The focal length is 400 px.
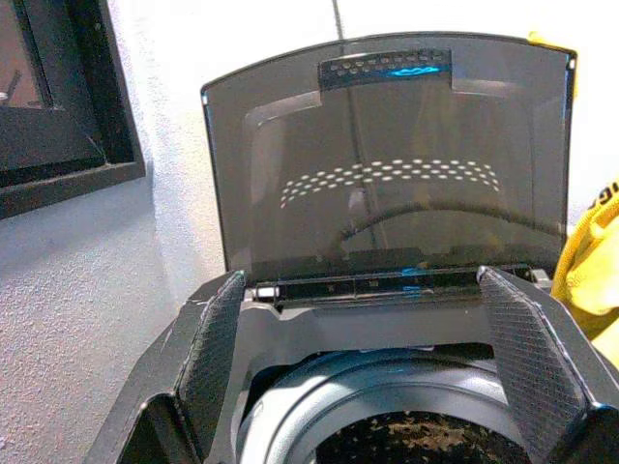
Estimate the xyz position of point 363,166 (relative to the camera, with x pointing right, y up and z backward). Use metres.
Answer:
(0.059, 0.076, -0.466)

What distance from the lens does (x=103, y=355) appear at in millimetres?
486

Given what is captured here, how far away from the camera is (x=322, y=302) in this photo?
0.487 meters

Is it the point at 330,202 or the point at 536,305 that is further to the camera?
the point at 330,202

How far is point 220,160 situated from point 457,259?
12.49 inches

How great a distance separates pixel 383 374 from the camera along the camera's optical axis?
0.514m

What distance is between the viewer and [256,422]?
1.520ft

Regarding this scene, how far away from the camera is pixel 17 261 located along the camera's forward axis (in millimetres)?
387

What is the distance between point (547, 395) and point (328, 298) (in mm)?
419

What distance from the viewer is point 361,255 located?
0.496 meters

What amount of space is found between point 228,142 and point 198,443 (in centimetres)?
42.6

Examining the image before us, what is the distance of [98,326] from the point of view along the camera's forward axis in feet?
1.593

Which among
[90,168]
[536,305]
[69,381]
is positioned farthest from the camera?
[90,168]

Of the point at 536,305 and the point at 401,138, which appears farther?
the point at 401,138

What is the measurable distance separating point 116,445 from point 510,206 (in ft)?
1.637

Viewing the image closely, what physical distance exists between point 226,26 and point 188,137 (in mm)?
182

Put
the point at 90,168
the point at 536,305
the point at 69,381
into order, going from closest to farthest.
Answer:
the point at 536,305 < the point at 69,381 < the point at 90,168

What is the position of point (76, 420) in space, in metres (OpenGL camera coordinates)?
(-0.257, -0.207, -0.427)

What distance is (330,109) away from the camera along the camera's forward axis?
17.76 inches

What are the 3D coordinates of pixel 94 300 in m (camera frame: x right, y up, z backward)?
(-0.271, -0.086, -0.487)

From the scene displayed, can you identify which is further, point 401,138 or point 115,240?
point 115,240

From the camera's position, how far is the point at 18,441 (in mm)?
360
